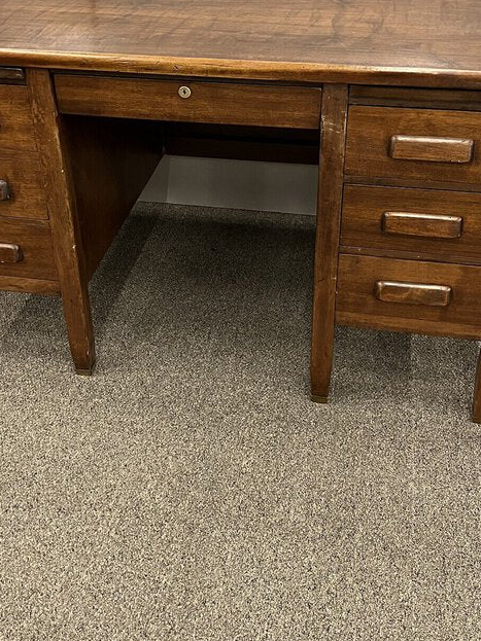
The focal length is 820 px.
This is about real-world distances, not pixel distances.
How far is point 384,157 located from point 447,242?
0.19m

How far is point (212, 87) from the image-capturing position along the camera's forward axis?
4.17 ft

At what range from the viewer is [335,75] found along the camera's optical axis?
1199 millimetres

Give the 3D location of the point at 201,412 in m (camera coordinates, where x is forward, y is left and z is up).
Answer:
(1.61, 0.08, -0.18)

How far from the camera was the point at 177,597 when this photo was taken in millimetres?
1292

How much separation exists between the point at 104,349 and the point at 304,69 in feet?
2.63

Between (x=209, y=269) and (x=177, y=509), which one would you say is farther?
(x=209, y=269)

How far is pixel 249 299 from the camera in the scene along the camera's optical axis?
189 centimetres

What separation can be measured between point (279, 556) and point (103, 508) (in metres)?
0.31

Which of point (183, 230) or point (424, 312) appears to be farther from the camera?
point (183, 230)

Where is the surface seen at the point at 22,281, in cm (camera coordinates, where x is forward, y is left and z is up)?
(158, 42, 8)

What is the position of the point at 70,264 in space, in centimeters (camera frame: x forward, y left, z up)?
(153, 32, 11)

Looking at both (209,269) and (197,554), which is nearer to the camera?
(197,554)

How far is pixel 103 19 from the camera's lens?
4.51ft

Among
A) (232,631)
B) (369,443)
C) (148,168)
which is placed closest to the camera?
(232,631)

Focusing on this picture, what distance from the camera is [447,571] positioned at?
1.33 meters

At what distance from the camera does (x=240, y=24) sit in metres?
1.34

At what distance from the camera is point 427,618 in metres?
1.26

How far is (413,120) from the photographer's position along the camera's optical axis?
1.24 meters

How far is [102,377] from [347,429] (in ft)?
1.65

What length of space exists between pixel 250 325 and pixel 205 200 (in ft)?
1.79

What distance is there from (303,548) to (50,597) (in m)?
0.40

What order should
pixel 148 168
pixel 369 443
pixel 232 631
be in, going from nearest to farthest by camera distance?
pixel 232 631 → pixel 369 443 → pixel 148 168
